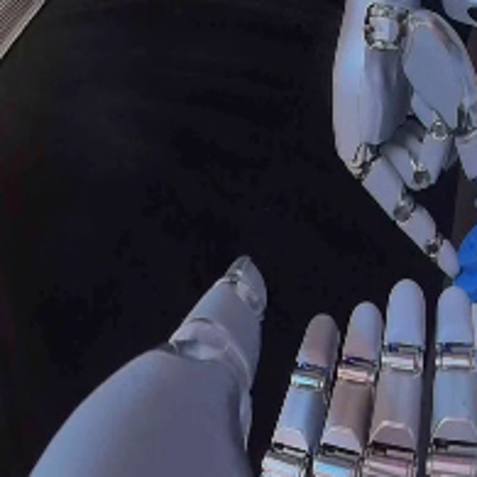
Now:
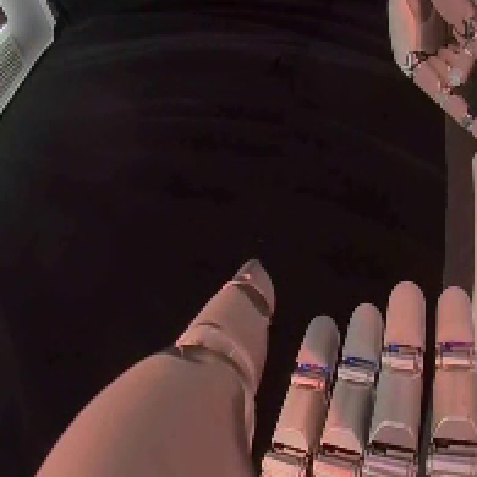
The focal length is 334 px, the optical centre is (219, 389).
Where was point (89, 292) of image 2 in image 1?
[90, 240]
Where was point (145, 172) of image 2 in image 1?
[154, 124]
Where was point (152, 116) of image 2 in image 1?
[165, 67]
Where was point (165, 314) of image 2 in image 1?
[166, 269]
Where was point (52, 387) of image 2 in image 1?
[48, 333]
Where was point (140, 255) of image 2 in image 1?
[144, 207]
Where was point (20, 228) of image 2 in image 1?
[23, 170]
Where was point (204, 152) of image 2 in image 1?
[215, 110]
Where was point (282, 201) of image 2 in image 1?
[291, 169]
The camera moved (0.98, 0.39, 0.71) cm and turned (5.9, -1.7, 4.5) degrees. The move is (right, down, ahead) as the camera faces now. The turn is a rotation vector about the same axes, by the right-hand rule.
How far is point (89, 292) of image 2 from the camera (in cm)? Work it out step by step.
Same point in image 1: (90, 240)
Lens distortion: too large to triangulate
Depth ~ 69.6 cm
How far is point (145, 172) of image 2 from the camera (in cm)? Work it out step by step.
Same point in image 1: (154, 124)
Lens distortion: too large to triangulate
Depth ~ 72.6 cm
